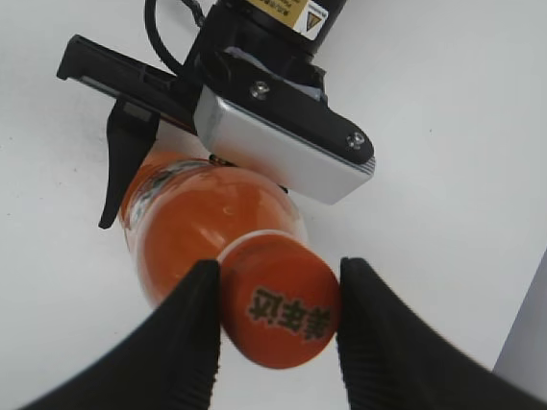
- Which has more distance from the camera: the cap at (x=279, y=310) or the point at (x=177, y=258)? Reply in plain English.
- Of the point at (x=177, y=258) and the cap at (x=279, y=310), the one farther from the camera is the point at (x=177, y=258).
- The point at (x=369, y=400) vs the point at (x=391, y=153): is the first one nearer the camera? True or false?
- True.
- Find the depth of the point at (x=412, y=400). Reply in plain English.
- The depth of the point at (x=412, y=400) is 6.5 cm.
